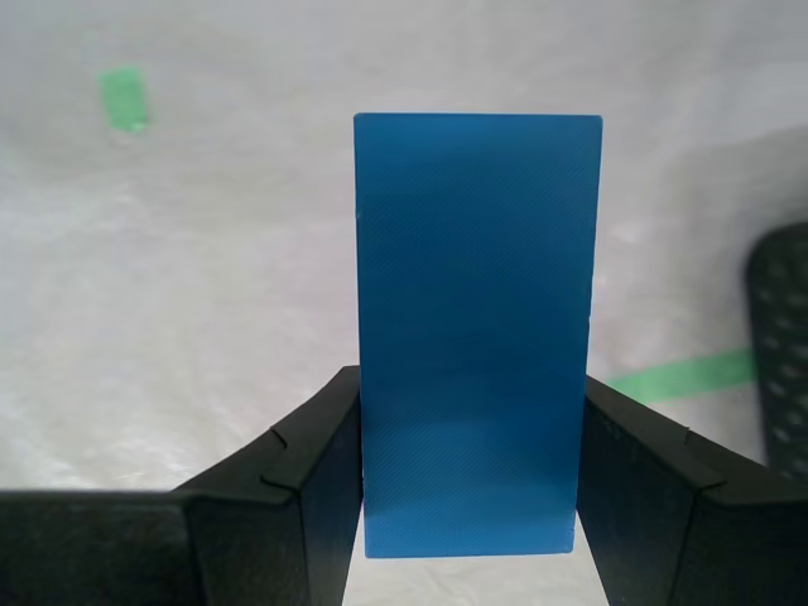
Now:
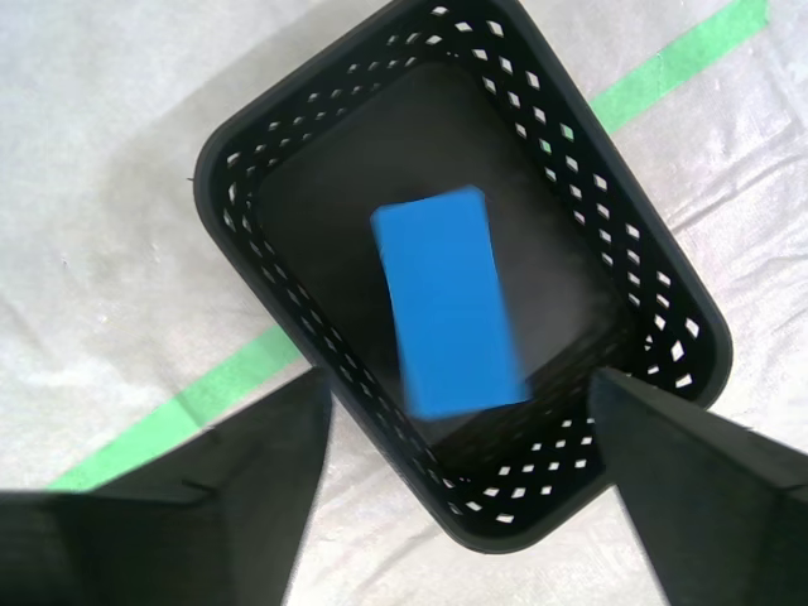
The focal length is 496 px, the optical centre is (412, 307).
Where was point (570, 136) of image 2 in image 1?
out of view
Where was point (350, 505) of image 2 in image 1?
hidden
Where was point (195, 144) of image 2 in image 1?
[734, 180]
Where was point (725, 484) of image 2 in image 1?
on the gripper
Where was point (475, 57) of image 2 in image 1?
out of view
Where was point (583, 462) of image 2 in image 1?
out of view
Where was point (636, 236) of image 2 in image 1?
out of view
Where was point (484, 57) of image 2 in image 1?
out of view
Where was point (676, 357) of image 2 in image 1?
out of view
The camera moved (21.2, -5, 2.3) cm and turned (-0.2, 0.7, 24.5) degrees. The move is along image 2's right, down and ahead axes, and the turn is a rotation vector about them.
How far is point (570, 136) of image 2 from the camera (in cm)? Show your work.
Match in image 1: out of view, so can't triangulate
Depth by eye ≈ 19.3 cm
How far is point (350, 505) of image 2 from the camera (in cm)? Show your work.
Match in image 1: hidden, so can't triangulate
Depth by eye ≈ 24.1 cm
